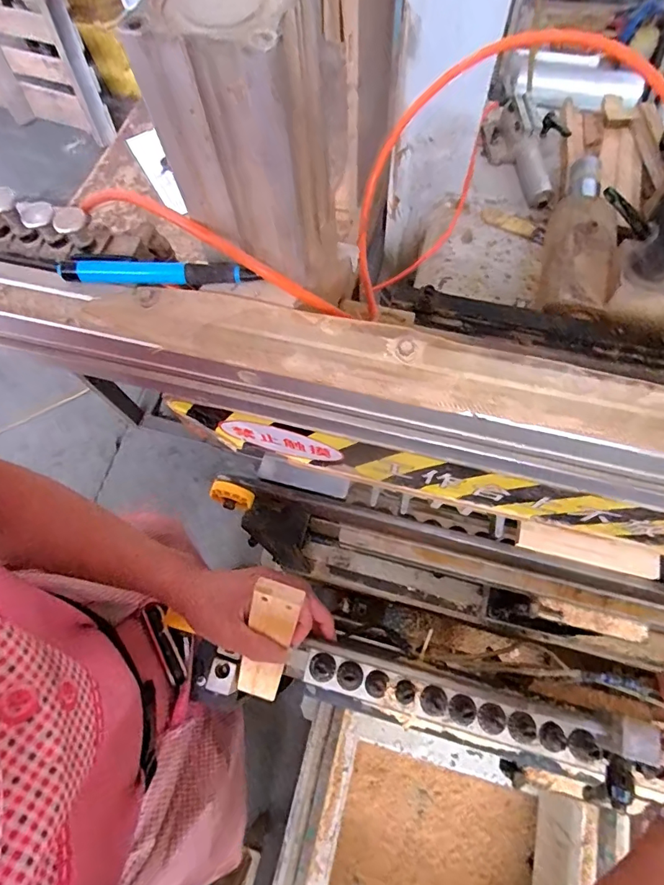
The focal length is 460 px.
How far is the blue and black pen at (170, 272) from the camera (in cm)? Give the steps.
Opposite edges: (56, 270), (261, 277)
Physical size across the line of sight ≈ 12.2 cm
Apparent size = √((261 - 56)² + (277 - 270)²) = 205 px
Distance = focal length × physical size / apparent size = 460 × 12.2 / 205 = 27.4 cm
